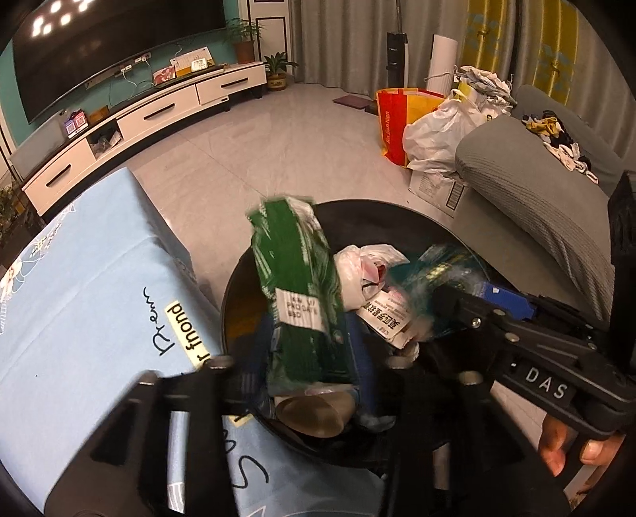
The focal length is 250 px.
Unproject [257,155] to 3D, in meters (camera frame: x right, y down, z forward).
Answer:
(-0.244, -0.491, 1.110)

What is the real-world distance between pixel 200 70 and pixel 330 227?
1901mm

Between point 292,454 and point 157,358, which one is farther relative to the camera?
point 157,358

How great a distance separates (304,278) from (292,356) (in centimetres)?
3.9

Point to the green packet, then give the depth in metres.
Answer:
[296,278], 0.123 metres

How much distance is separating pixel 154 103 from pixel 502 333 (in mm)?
1859

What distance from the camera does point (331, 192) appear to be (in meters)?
0.91

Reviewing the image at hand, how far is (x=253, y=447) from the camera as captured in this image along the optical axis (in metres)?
0.11

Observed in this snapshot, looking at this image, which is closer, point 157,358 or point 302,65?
point 157,358

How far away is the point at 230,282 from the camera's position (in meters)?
0.17

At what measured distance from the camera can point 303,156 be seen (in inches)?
42.68

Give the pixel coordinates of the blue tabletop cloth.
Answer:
(80, 302)

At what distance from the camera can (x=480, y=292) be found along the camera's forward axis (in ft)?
0.48

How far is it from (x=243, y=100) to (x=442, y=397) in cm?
221.9

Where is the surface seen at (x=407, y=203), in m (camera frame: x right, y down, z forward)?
(0.379, -0.202, 0.864)

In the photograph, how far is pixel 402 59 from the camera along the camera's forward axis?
3.578 feet

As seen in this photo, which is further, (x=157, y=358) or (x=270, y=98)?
(x=270, y=98)

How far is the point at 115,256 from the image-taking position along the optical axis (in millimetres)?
207

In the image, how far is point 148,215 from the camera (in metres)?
0.26
